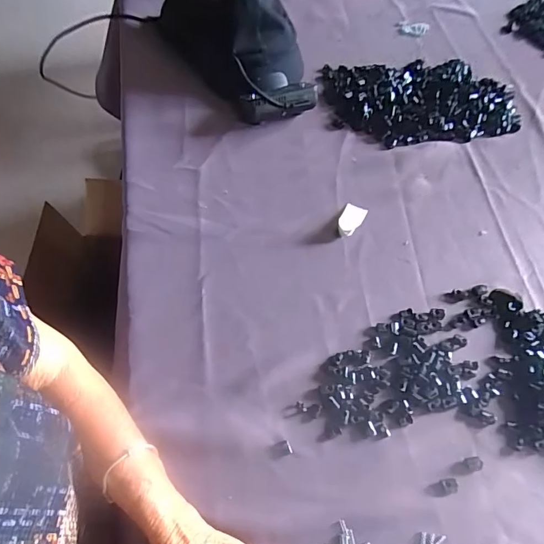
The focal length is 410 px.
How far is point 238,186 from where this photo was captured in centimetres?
54.4

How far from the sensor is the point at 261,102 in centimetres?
57.8

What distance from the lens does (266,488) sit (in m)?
0.359

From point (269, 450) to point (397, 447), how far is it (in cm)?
12.5

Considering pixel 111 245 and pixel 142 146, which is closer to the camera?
pixel 142 146

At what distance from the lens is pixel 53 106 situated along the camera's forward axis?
171.1cm

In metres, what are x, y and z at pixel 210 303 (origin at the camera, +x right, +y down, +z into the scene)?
(-0.070, 0.038, 0.456)

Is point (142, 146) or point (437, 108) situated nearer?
point (142, 146)

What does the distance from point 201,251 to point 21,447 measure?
290 millimetres

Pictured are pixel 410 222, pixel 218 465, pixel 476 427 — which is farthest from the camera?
pixel 410 222

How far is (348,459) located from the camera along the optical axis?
0.384 meters

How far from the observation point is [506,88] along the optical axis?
67.4 centimetres

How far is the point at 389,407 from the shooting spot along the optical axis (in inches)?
16.18

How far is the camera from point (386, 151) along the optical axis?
1.990 ft

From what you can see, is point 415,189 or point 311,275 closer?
point 311,275

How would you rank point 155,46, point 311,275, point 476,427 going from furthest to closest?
point 155,46, point 311,275, point 476,427

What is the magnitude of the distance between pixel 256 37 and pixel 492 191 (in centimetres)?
37.0

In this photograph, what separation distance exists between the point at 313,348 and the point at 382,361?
0.073m

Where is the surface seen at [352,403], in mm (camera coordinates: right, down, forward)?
(80, 135, 411)

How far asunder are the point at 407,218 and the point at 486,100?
0.772 ft

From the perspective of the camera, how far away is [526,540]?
363 millimetres

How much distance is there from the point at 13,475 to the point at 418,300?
1.395 ft

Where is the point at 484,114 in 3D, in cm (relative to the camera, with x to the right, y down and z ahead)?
(28.5, -20.6, 63.7)
